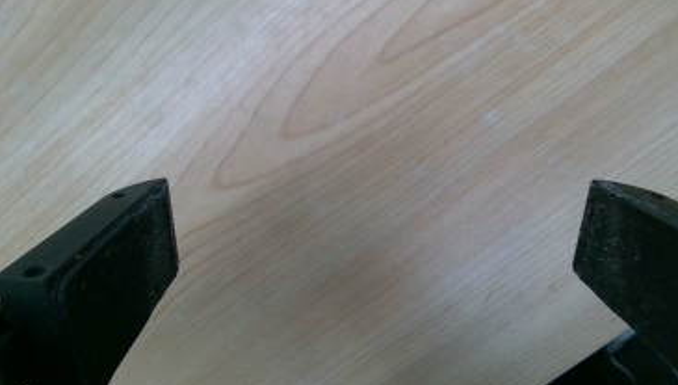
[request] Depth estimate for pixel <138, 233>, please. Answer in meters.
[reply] About 0.074m
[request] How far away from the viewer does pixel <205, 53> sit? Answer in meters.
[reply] About 0.130m
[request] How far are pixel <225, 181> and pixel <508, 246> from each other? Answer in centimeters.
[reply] About 10.0cm
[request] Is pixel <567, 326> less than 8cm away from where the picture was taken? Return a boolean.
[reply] False
